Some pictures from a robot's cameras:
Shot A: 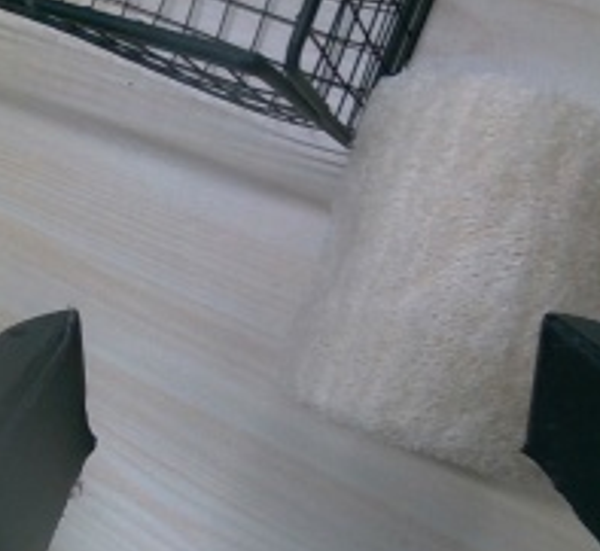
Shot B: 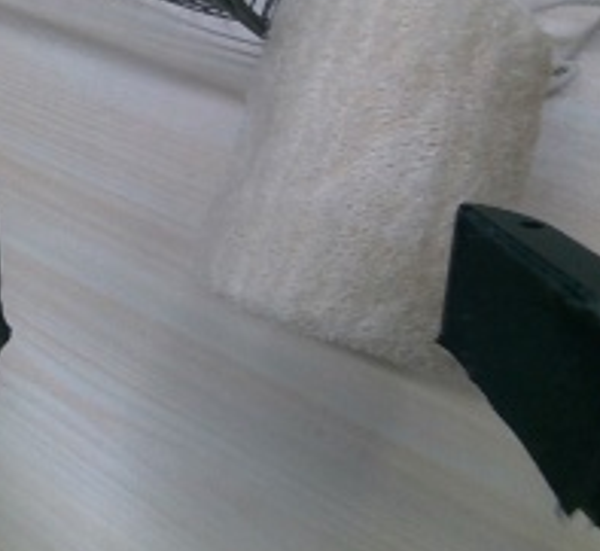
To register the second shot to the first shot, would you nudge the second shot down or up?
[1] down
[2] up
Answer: [1] down
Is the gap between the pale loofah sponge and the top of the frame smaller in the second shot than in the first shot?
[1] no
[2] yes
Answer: [2] yes
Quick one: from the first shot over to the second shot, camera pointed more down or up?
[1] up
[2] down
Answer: [2] down
